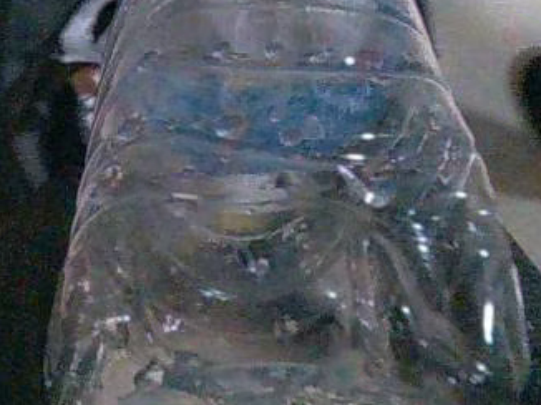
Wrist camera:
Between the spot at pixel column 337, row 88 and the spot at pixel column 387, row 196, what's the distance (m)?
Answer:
around 0.015 m
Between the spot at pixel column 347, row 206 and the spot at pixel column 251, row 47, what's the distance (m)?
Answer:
around 0.028 m
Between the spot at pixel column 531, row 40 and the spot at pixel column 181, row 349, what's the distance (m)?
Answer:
around 0.597 m
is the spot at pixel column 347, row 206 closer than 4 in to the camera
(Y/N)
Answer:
Y
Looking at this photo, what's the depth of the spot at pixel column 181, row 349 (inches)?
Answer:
around 2.5 in
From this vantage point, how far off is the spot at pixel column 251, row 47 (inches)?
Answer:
around 3.4 in
